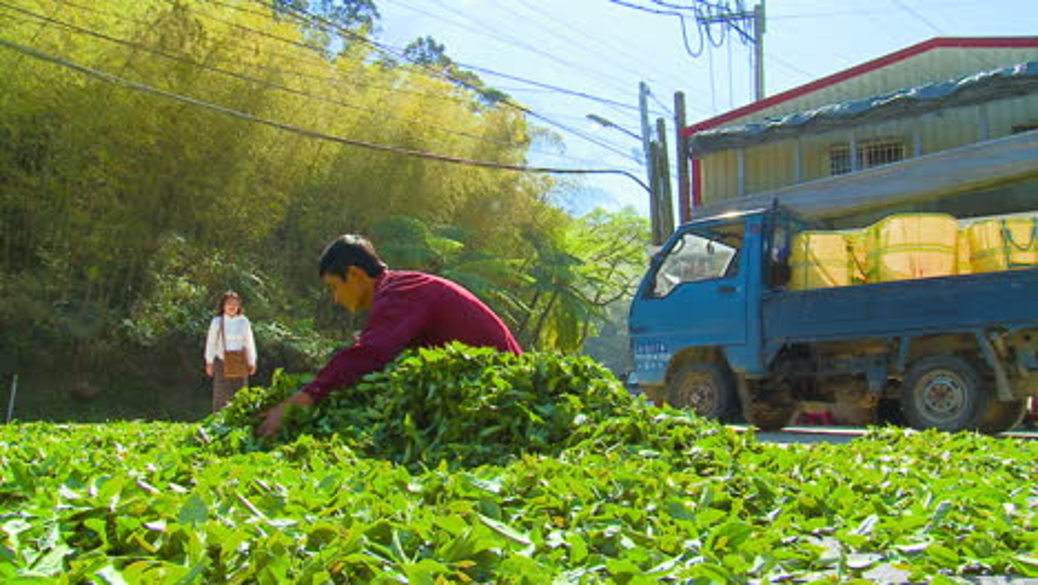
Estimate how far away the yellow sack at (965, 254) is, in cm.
696.9
